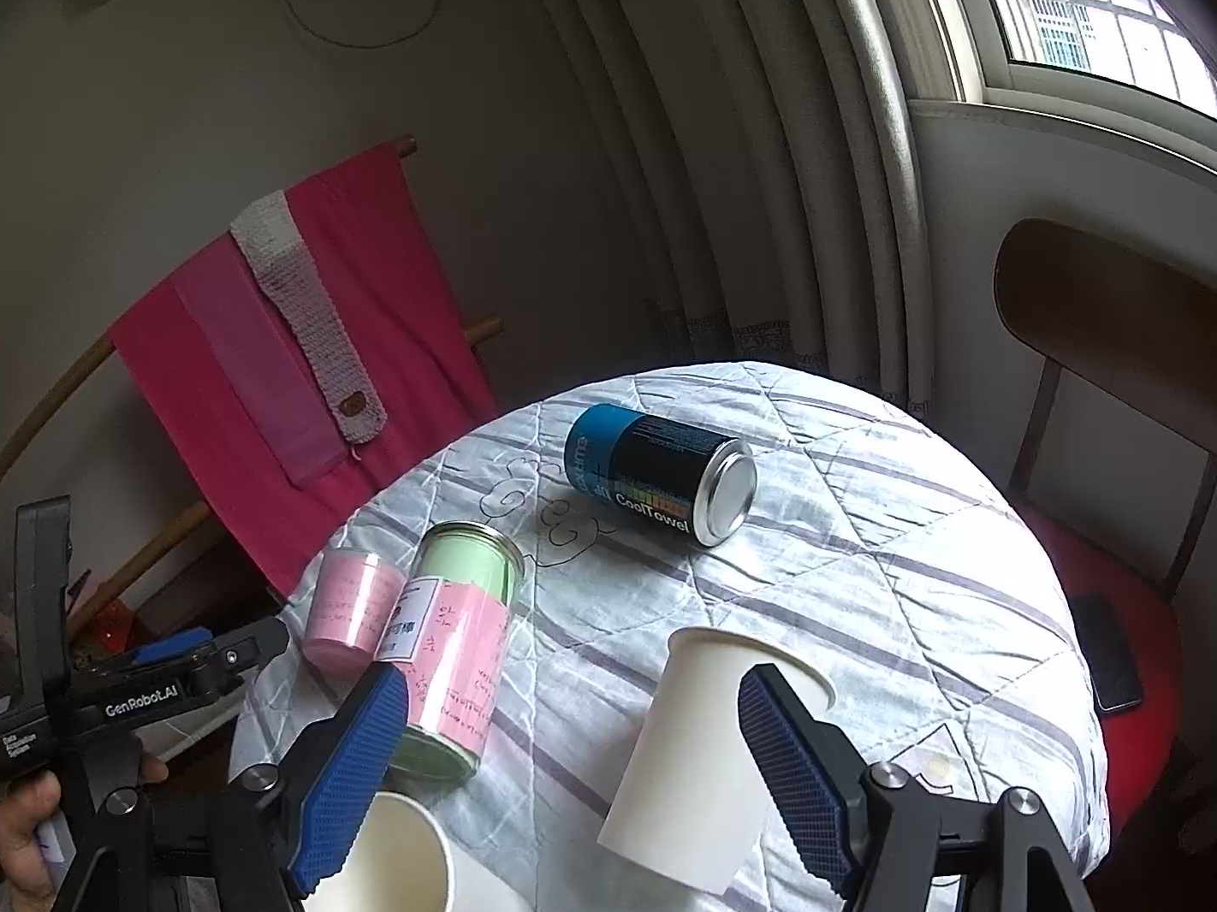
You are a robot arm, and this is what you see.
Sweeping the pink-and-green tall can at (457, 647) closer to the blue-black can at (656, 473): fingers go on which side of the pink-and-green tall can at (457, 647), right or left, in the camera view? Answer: Left.
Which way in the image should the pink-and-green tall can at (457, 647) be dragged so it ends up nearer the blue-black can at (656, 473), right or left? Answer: Right.
